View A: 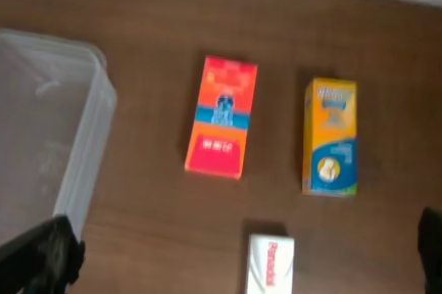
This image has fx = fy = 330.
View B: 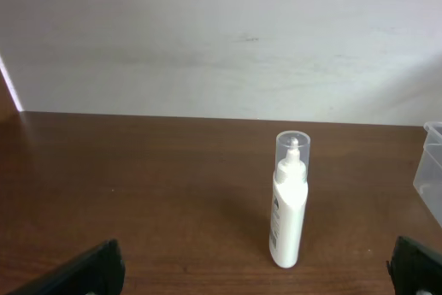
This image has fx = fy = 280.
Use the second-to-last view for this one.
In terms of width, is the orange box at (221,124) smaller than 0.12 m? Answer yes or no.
yes
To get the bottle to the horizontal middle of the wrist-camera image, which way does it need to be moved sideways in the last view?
left
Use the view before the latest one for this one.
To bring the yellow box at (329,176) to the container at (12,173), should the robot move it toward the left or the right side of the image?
left
